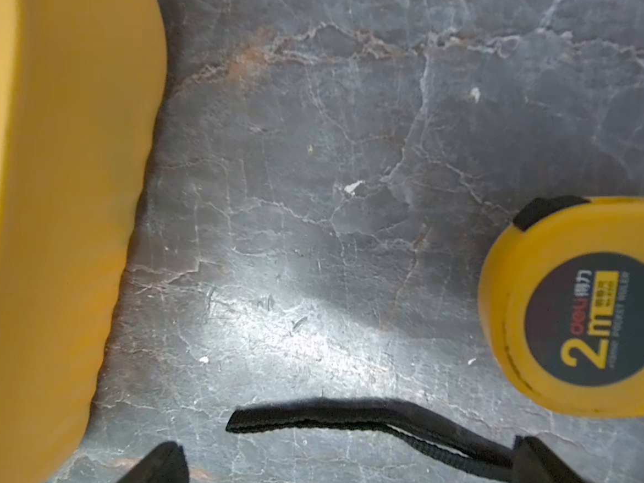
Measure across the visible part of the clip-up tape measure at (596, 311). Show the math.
True span ≈ 5.7 cm
Opposite edges: (589, 416), (605, 197)
Span in pixels = √((605 - 589)² + (416 - 197)²) = 220 px
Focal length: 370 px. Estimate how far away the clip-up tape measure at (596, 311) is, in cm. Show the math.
Distance from the camera = focal length · true span / span in pixels = 370 · 5.7 / 220 = 9.6 cm
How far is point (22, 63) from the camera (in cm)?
7.6
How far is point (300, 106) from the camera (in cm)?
12.9
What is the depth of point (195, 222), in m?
0.147
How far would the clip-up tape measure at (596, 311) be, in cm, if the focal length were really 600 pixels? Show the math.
Distance from the camera = focal length · true span / span in pixels = 600 · 5.7 / 220 = 15.5 cm
